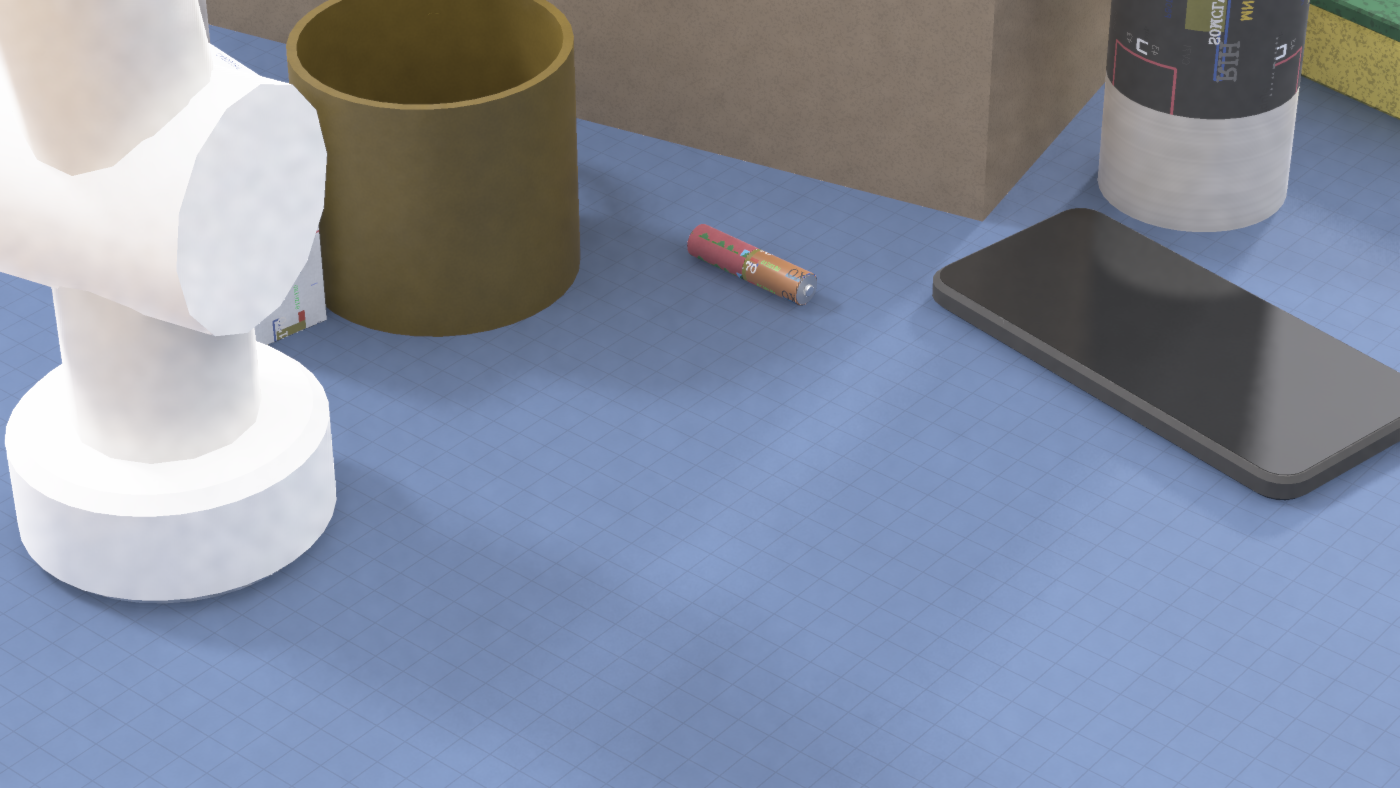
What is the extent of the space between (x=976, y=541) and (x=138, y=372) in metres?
0.226

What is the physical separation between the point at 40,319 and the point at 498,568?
0.622 feet

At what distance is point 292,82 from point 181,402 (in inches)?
5.56

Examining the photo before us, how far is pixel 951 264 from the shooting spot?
3.029ft

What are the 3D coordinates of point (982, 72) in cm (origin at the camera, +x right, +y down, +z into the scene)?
(8.6, -9.8, 93.2)

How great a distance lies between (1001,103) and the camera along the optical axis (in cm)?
94.7

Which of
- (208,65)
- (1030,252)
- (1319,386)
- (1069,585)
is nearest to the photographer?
(208,65)

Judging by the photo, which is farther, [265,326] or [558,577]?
[265,326]

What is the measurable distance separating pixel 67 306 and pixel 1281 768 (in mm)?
323

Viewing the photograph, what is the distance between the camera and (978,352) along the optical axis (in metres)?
0.898

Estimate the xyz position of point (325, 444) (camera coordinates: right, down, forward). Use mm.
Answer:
(-99, 13, 811)

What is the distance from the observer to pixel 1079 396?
879mm

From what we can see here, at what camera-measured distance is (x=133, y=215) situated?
0.736 meters

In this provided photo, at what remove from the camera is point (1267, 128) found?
0.940 m

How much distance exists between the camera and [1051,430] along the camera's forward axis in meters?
0.864

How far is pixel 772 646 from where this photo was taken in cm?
78.4

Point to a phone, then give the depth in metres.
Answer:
(1179, 351), 0.883 metres
